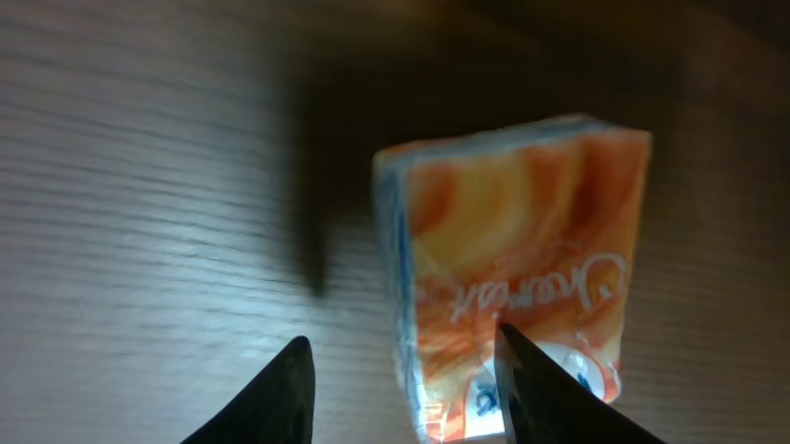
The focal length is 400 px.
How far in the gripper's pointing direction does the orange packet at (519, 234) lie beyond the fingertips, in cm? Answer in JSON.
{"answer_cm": 1.2}
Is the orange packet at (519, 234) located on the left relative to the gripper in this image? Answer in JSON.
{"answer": false}
